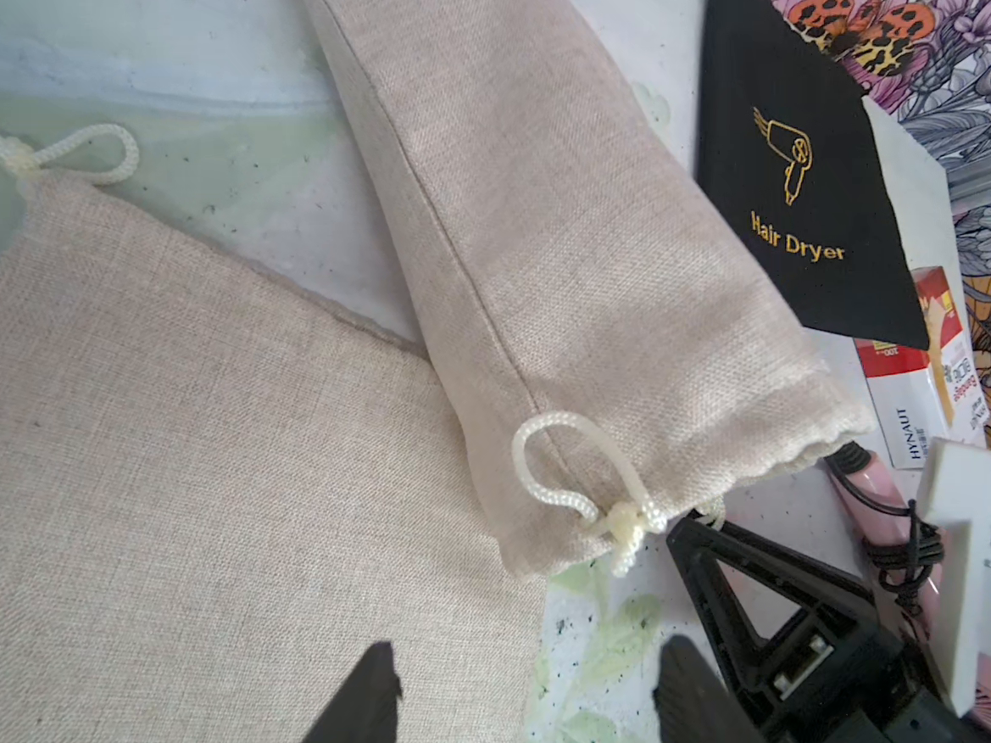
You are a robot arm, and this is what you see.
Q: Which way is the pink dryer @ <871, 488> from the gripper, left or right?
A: Right, that's it.
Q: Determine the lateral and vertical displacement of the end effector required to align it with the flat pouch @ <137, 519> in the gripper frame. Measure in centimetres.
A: It's 11.7 centimetres to the left and 2.8 centimetres down in the gripper's frame.
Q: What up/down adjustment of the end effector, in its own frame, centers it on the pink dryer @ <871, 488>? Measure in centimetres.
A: For the arm to point straight at the pink dryer @ <871, 488>, its up/down shift in the gripper's frame is 16.3 centimetres down.
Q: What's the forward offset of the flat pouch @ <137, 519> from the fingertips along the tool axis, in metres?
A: 0.066 metres from the fingertips.
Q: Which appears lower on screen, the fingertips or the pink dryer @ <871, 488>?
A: The fingertips are lower in the camera image.
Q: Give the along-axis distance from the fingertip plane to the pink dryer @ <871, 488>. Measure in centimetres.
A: 24.3 centimetres more.
